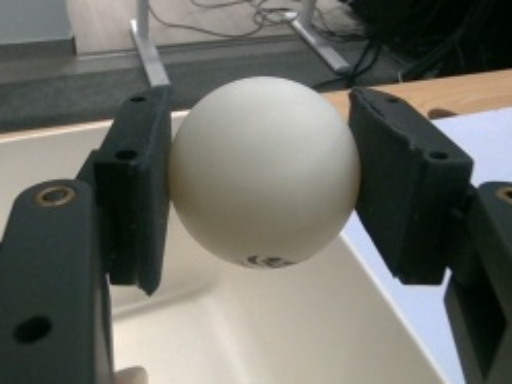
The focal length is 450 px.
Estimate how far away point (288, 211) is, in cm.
9.9
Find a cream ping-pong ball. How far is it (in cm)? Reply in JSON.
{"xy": [263, 168], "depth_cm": 9.9}
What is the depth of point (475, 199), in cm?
7.7
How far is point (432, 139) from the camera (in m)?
0.087
